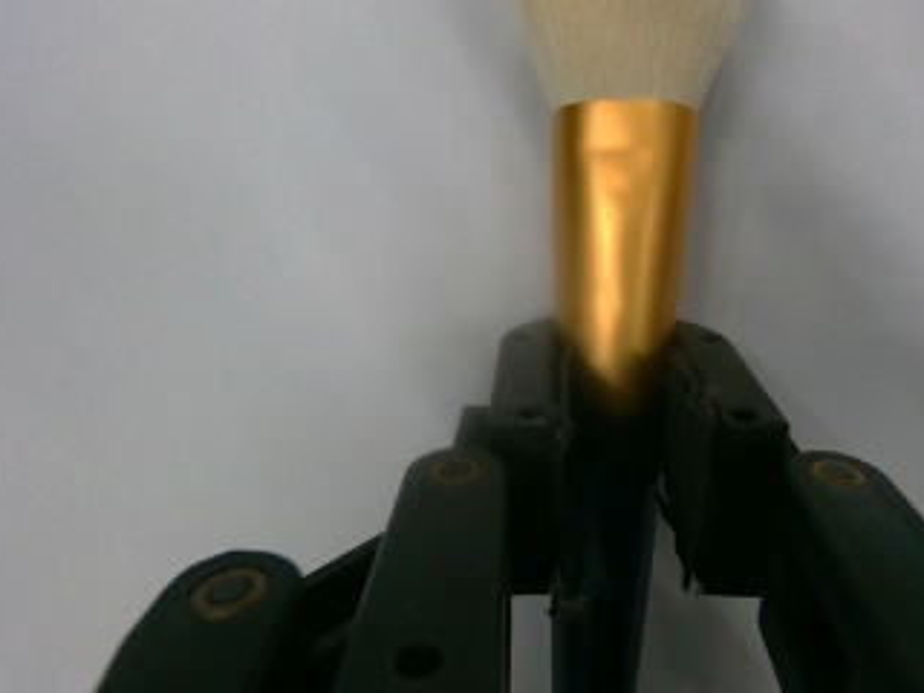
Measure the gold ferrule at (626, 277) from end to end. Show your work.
Actual span ≈ 4.1 cm
Edges: (626, 102), (626, 411)
Span in pixels = 411 − 102 = 309 px
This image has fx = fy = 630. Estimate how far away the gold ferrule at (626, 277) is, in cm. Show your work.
Distance from the camera = focal length × actual span / span in pixels = 630 × 4.1 / 309 = 8.4 cm
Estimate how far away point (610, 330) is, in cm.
8.6
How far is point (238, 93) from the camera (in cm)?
11.0
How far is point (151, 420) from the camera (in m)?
0.11
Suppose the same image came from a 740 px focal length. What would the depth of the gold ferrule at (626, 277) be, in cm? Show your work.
Distance from the camera = focal length × actual span / span in pixels = 740 × 4.1 / 309 = 9.8 cm
